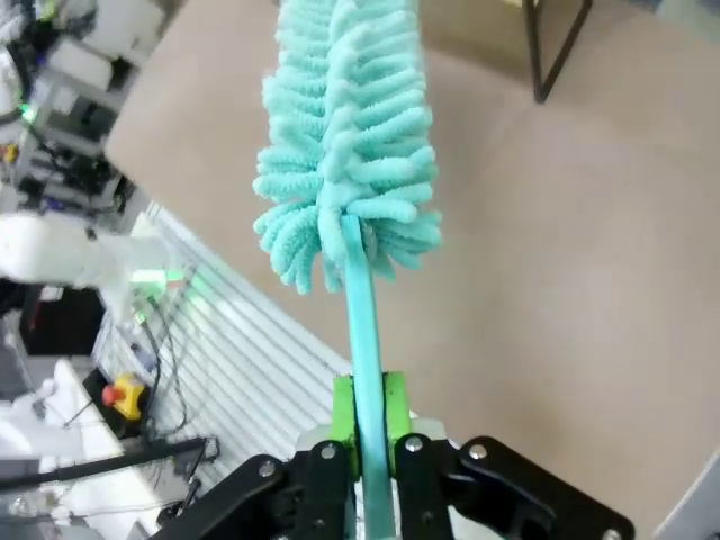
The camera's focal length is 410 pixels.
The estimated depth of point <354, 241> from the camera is 13 cm.
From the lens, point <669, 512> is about 30 cm away.
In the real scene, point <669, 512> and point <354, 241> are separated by 47 cm, point to point.
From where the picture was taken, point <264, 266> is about 53 cm away.
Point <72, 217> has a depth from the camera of 188 cm.
